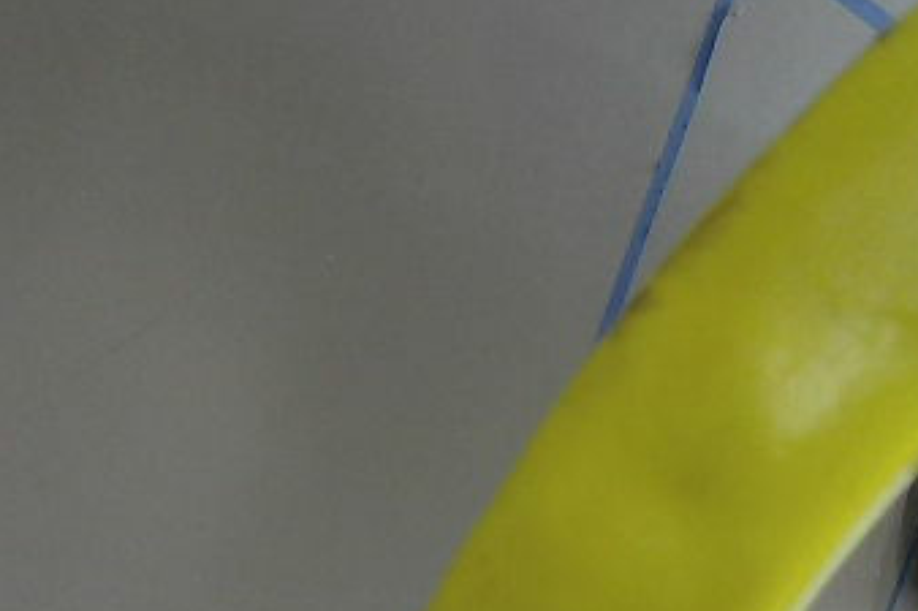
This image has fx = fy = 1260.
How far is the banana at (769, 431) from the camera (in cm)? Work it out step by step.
Physical span ≈ 3.1 cm
Edges: (617, 327), (882, 508)
Span in pixels = sqrt((882 - 617)^2 + (508 - 327)^2) = 321 px
Depth = focal length * physical span / span in pixels = 1260 * 3.1 / 321 = 12.2 cm
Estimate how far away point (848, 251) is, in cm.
12.1
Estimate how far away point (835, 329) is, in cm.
11.9
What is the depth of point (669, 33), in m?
0.53
